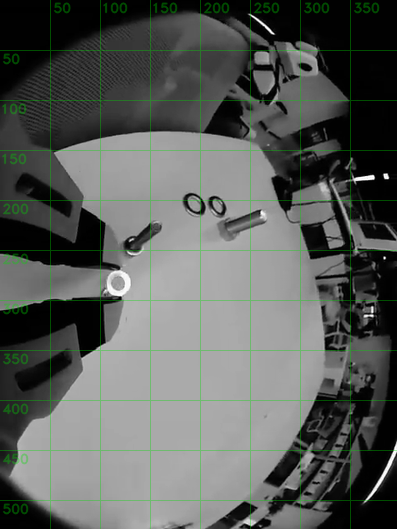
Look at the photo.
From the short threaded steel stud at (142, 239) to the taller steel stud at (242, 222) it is 14 centimetres.
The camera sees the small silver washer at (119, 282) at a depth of 12 centimetres.
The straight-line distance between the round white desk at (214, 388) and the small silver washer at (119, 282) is 20 centimetres.
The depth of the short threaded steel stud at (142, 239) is 13 centimetres.
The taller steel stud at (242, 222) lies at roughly 22 centimetres from the camera.
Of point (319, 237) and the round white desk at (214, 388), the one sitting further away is point (319, 237).
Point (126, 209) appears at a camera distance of 16 centimetres.
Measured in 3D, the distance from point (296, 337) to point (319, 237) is 183 centimetres.
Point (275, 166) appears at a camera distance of 246 centimetres.
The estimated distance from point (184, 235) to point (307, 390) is 77 centimetres.
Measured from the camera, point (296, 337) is 40 centimetres away.
